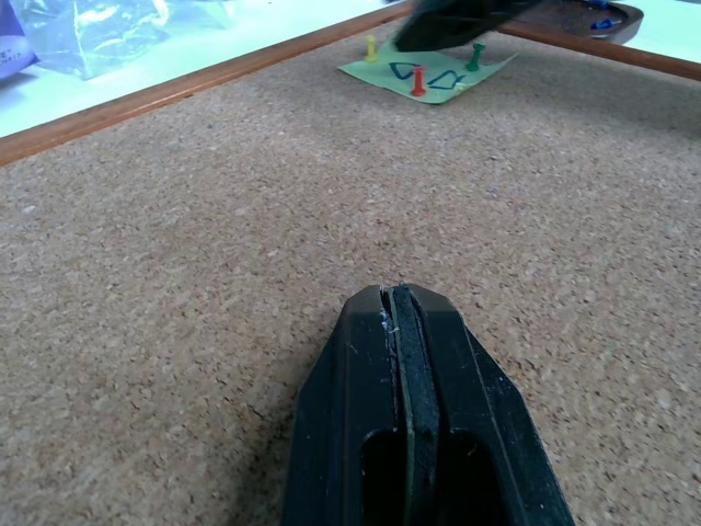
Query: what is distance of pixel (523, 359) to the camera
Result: Approximately 104 mm
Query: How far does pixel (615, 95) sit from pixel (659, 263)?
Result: Approximately 121 mm
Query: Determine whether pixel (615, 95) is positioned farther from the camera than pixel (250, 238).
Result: Yes
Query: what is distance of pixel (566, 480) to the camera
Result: Approximately 85 mm
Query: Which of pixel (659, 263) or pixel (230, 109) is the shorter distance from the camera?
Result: Pixel (659, 263)
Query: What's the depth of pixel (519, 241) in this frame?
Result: Approximately 134 mm
